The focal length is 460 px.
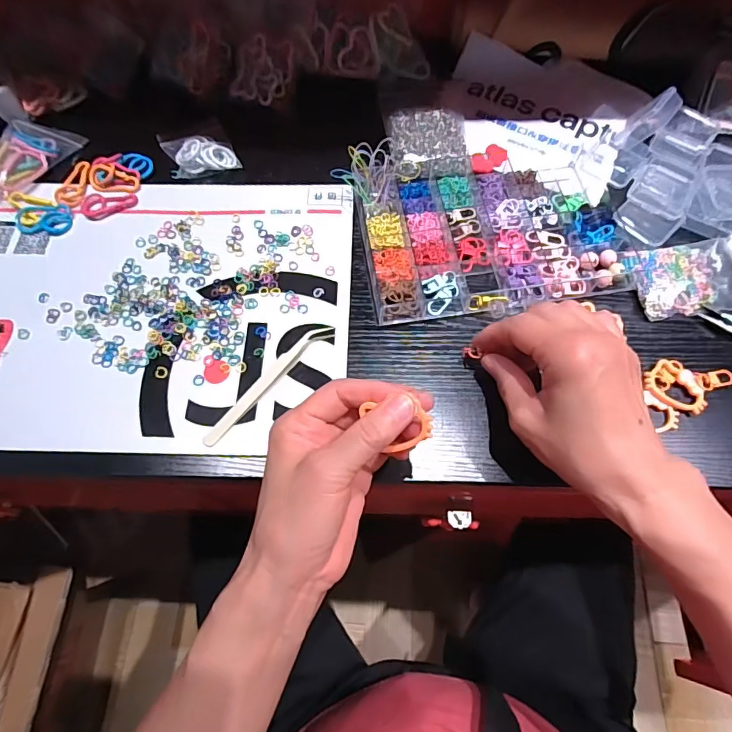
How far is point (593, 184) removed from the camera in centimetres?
41.3

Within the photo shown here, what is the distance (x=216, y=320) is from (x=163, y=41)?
293 millimetres

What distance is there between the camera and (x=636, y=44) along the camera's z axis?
0.441 metres

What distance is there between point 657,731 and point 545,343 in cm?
103.8

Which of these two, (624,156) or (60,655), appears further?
(60,655)

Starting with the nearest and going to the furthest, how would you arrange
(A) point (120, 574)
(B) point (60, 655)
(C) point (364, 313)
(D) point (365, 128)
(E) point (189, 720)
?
(E) point (189, 720) → (C) point (364, 313) → (D) point (365, 128) → (A) point (120, 574) → (B) point (60, 655)

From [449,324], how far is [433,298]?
0.079 feet

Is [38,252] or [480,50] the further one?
[480,50]

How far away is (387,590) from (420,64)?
0.921m

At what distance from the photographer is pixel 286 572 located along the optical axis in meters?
0.239

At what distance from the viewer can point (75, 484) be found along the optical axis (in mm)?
655

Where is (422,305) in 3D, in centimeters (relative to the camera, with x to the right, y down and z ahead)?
(4.5, -4.8, 36.2)

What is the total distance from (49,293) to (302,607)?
0.312 metres

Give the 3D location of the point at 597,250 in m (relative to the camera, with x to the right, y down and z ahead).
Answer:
(0.188, -0.094, 0.374)

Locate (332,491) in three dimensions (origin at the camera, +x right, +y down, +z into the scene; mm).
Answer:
(-18, 66, 241)

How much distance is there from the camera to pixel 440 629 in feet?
3.107

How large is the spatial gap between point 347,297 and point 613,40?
0.368 m

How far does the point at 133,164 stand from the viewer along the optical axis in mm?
413

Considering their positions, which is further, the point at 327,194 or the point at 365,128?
the point at 365,128

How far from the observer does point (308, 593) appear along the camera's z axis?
254 mm

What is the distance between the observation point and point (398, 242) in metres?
0.386

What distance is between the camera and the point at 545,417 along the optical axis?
0.268m

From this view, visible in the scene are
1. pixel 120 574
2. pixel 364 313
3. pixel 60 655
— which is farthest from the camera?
pixel 60 655
